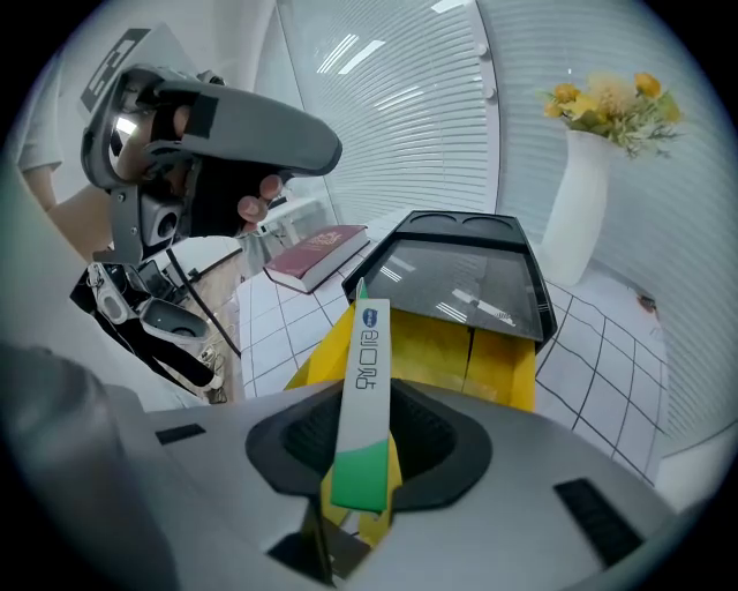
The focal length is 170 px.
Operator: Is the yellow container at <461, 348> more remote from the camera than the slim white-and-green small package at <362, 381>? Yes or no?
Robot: Yes.
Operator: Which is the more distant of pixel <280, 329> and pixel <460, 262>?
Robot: pixel <280, 329>
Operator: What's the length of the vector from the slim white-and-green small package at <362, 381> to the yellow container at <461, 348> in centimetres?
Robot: 14
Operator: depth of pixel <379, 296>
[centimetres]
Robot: 19
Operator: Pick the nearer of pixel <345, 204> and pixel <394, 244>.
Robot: pixel <394, 244>
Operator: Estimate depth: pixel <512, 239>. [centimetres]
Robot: 20
